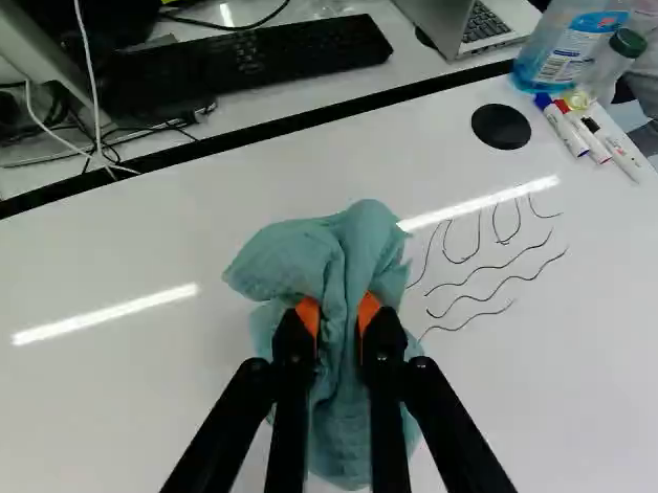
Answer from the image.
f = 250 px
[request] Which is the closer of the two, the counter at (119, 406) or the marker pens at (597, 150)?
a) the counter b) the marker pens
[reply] a
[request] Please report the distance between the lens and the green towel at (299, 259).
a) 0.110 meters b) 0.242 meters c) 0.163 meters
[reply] c
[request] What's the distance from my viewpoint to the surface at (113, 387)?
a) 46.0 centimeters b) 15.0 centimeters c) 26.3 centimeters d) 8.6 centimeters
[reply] c
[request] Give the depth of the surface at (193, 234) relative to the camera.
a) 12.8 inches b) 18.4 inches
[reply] a
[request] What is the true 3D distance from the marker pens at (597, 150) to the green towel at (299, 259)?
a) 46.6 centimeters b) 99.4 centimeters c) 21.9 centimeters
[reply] a
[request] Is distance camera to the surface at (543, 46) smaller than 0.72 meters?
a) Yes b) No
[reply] a
